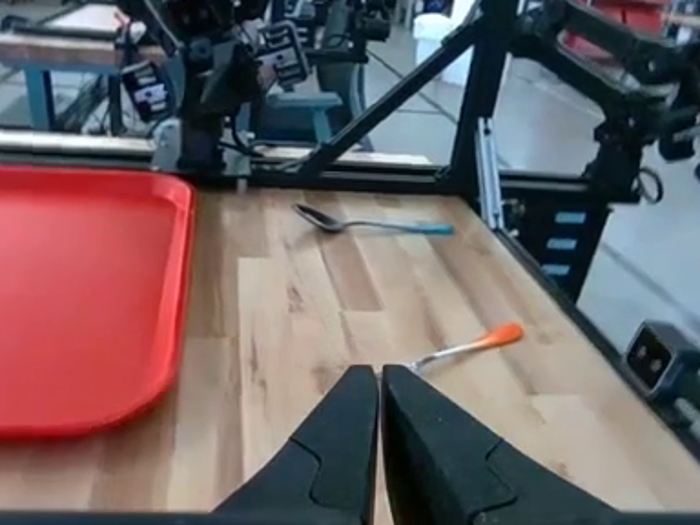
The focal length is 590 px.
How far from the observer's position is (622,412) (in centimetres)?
45.4

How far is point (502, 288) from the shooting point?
2.024 feet

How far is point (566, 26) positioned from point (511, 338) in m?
0.595

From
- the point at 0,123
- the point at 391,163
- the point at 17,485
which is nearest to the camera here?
the point at 17,485

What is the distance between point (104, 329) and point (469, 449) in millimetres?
453

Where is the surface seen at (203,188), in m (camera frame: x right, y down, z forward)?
(-0.193, -0.096, 0.771)

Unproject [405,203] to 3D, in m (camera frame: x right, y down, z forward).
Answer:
(0.074, -0.079, 0.808)

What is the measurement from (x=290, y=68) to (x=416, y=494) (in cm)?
56.3

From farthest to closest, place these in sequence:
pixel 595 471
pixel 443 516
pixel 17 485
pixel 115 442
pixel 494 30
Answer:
pixel 494 30, pixel 595 471, pixel 115 442, pixel 17 485, pixel 443 516

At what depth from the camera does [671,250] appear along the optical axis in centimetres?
291.2

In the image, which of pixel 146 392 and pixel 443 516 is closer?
pixel 443 516

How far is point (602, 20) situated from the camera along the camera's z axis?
34.14 inches

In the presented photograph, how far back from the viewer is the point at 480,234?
743mm

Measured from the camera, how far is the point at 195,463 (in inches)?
14.08

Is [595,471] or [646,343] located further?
[646,343]

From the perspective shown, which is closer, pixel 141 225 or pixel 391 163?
pixel 141 225

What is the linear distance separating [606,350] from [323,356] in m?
0.253

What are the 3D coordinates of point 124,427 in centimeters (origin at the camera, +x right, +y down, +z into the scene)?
(-14.8, 10.8, 37.7)

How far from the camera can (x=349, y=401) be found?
87 mm

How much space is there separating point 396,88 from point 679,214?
3163 millimetres

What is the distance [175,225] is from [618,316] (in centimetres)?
205.3

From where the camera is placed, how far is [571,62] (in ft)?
2.851

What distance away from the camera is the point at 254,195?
77.2 centimetres
